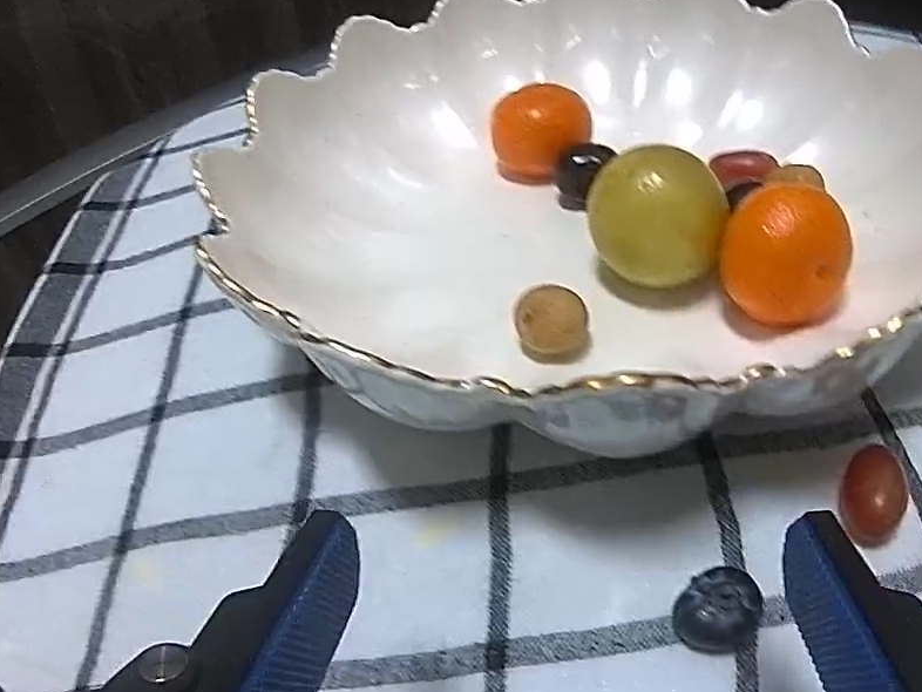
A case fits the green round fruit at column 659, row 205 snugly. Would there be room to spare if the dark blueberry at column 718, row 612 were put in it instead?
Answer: Yes
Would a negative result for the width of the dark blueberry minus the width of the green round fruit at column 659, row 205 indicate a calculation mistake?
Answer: No
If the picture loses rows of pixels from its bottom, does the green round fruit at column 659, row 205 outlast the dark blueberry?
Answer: Yes
